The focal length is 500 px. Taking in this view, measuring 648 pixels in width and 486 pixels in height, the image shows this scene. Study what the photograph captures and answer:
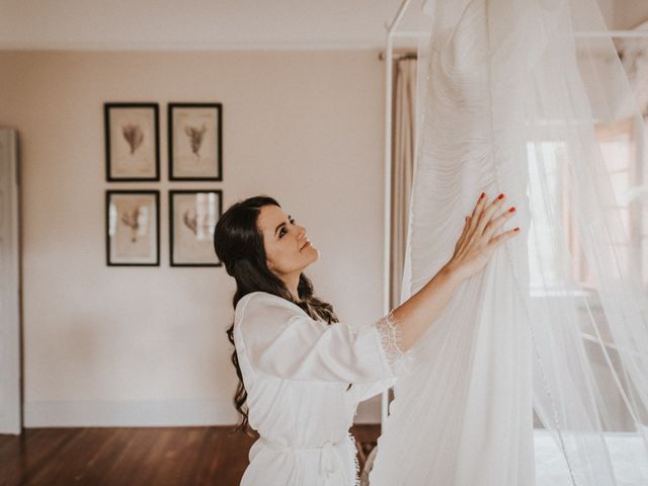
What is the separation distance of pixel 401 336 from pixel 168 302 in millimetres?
2827

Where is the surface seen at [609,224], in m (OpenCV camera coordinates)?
(0.53, -0.03, 0.93)

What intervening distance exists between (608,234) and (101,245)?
3361 millimetres

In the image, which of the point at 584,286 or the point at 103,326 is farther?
the point at 103,326

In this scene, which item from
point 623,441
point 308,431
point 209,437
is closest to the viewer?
point 623,441

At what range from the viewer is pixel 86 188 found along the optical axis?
354cm

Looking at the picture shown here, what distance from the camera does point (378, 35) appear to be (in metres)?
3.39

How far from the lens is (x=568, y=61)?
96 centimetres

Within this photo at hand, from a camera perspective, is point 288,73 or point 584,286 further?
point 288,73

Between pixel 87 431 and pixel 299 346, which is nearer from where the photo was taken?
pixel 299 346

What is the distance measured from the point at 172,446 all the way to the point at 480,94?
9.76 ft

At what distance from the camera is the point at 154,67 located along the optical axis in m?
3.50

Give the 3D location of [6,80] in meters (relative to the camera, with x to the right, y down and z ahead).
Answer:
(-2.22, -1.14, 3.53)

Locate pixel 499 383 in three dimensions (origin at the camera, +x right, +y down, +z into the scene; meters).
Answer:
(0.36, 0.29, 1.03)

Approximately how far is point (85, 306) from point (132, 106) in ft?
4.72

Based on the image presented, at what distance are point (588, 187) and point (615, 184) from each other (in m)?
0.08

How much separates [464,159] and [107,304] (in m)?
3.10

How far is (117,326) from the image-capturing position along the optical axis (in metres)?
3.55

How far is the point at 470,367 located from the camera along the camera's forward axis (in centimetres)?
107

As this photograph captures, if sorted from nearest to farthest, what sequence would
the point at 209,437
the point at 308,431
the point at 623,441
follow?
the point at 623,441
the point at 308,431
the point at 209,437

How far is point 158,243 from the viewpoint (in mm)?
3539

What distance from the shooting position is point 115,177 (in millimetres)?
3520

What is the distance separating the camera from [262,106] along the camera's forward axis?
3500 millimetres
